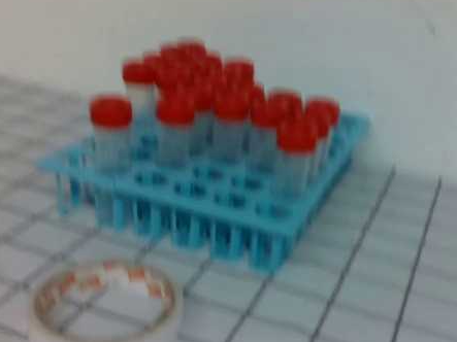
Prompt: How much jaw opening does the cap located at x=109, y=111 require? [centimetres]
Response: 2.6

Prompt: Depth estimate for the blue rack located at x=220, y=204, please. [centimetres]
Response: 42.5

